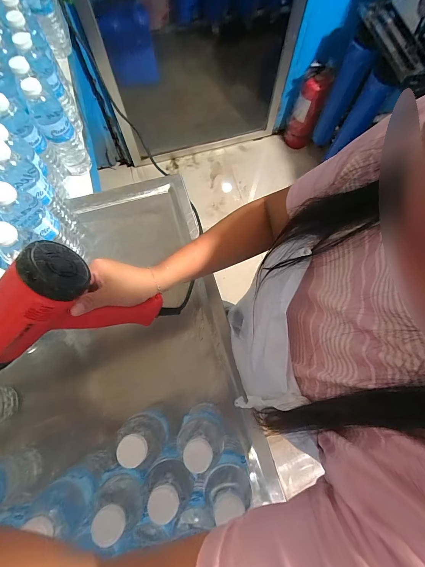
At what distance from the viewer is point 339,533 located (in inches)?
5.49

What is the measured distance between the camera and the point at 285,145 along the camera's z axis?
1.793 m

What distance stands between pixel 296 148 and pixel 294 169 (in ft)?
0.420

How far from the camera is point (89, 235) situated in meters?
0.579

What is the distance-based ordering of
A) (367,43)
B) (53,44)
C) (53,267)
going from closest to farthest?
(53,267), (53,44), (367,43)

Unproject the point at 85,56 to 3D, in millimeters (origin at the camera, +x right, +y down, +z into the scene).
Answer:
(-490, -875, 1063)

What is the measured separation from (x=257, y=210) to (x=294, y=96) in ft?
4.985

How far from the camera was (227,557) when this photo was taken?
0.153 meters

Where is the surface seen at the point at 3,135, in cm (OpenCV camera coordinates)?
(-34.8, -24.7, 46.0)

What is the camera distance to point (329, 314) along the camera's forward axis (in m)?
0.235

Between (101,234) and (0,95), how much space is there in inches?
10.89

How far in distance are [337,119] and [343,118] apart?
0.064 meters

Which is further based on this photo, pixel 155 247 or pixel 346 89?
pixel 346 89

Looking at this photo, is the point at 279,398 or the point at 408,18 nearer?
the point at 279,398

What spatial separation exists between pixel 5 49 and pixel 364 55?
136.2cm

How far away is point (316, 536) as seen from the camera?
0.144 metres

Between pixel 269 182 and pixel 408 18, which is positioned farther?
pixel 269 182

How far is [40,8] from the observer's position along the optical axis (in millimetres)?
672

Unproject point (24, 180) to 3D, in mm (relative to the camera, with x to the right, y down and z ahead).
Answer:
(-306, -168, 449)

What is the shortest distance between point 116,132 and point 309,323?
1575mm

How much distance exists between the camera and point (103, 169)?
1.632 metres

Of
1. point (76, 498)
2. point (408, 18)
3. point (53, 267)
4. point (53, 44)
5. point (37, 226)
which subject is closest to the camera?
point (53, 267)

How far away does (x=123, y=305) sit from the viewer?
0.362 metres
